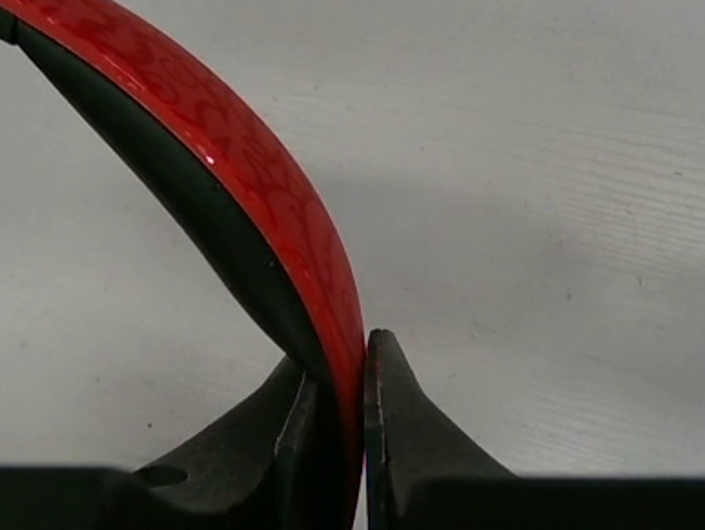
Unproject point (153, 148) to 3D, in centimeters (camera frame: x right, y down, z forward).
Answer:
(-2.8, -1.7, 10.3)

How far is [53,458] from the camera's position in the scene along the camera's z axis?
1.486 feet

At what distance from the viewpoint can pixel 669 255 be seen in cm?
29.4

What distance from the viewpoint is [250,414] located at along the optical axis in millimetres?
105

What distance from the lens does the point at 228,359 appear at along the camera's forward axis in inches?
15.51

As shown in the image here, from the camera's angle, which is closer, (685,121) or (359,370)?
(359,370)

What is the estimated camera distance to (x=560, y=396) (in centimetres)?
31.5

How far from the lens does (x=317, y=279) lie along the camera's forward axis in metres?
0.109

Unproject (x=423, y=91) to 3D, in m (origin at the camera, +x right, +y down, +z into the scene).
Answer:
(0.034, -0.083, 0.343)

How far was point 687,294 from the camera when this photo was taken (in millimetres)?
291

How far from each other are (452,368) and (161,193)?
0.248m

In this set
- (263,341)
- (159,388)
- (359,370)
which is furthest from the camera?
(159,388)

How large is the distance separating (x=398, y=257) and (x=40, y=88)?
0.267 meters

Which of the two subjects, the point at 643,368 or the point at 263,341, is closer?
the point at 643,368

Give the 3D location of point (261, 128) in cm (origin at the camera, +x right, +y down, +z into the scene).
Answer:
(-1.4, -2.2, 11.5)

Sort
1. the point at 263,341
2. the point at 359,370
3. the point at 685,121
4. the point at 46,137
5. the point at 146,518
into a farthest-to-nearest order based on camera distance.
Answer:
1. the point at 46,137
2. the point at 263,341
3. the point at 685,121
4. the point at 359,370
5. the point at 146,518

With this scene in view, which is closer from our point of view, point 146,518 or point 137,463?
point 146,518

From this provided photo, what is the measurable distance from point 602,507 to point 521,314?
0.973 ft

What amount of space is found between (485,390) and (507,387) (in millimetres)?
11

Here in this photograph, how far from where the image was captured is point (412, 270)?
346mm

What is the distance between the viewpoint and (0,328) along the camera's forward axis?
473mm

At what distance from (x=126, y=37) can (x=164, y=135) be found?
0.018 metres

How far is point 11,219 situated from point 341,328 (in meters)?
0.419
